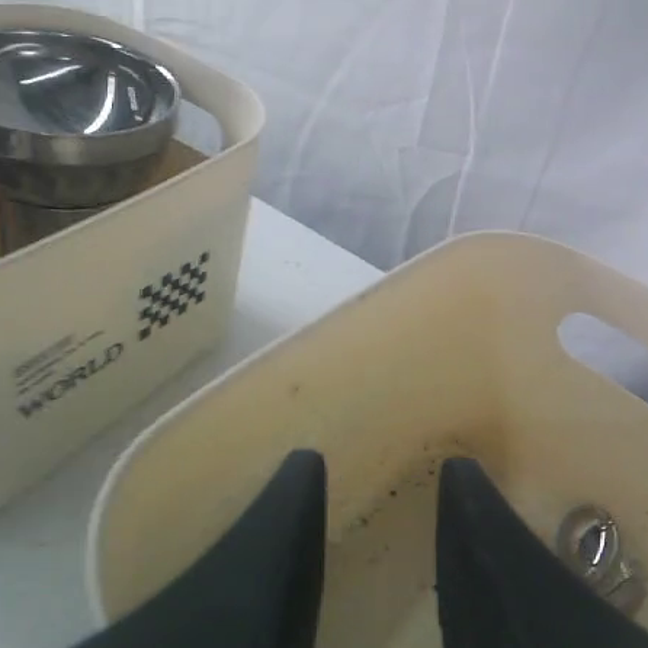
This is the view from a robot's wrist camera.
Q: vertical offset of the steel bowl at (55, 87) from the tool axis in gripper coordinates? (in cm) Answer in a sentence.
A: The up/down offset of the steel bowl at (55, 87) from the tool axis, in the tool frame, is 5 cm up.
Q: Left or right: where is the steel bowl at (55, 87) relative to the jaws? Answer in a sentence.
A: To center on the steel bowl at (55, 87), the arm must translate left.
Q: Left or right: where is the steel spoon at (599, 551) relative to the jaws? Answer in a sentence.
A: To center on the steel spoon at (599, 551), the arm must translate right.
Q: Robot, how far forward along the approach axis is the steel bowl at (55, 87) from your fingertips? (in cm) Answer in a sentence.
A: Only counting the approach direction, the steel bowl at (55, 87) is forward of the fingertip plane by 29 cm.
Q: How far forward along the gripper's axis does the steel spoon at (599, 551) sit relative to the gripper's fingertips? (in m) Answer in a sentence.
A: The along-axis distance from the fingertips to the steel spoon at (599, 551) works out to 0.20 m.
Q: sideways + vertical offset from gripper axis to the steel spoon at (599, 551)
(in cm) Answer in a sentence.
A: The alignment correction needed for the steel spoon at (599, 551) in gripper coordinates is 11 cm right and 17 cm down.
